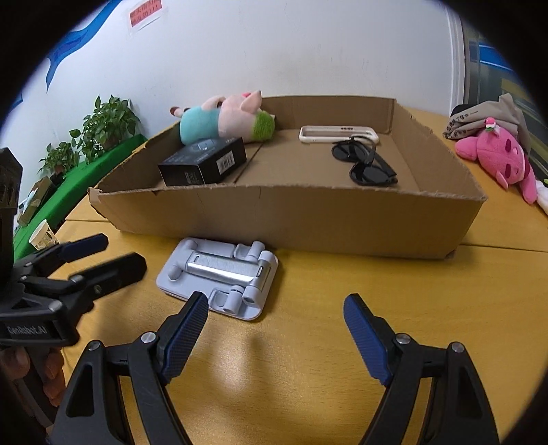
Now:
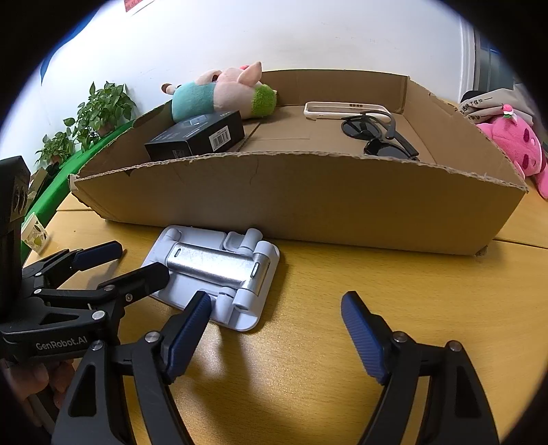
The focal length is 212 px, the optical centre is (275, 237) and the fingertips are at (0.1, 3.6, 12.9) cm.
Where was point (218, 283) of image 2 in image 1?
[229, 283]
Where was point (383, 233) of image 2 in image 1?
[360, 242]
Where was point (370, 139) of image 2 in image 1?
[356, 162]
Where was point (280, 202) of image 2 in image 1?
[278, 220]
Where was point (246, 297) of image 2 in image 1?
[253, 292]
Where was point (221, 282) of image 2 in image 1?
[232, 281]
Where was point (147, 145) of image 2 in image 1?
[160, 166]
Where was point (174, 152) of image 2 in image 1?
[186, 174]
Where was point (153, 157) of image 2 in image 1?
[166, 176]
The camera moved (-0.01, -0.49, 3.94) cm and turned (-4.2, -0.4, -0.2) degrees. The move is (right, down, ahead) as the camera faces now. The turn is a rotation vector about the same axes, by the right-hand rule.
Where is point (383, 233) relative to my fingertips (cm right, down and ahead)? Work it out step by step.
Match in image 1: (360, 242)
Lens distortion: too large to triangulate
Depth: about 11.9 cm
Right of the camera: about 6.7 cm
Down from the camera: about -0.2 cm
From the fingertips = (right, down, depth) - fingertips = (6.7, -0.2, 11.9) - (0.1, 3.6, 12.9) = (6.6, -3.8, -1.0) cm
Would closing now pinch that exact spot? no
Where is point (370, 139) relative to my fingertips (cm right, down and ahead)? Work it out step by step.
Match in image 1: (356, 162)
Lens distortion: too large to triangulate
Depth: about 22.9 cm
Right of the camera: about 12.1 cm
Down from the camera: about -12.5 cm
From the fingertips = (right, down, depth) - fingertips = (12.1, -12.5, 22.9) - (0.1, 3.6, 12.9) = (12.0, -16.1, 10.0) cm
Would closing now pinch that exact spot? no
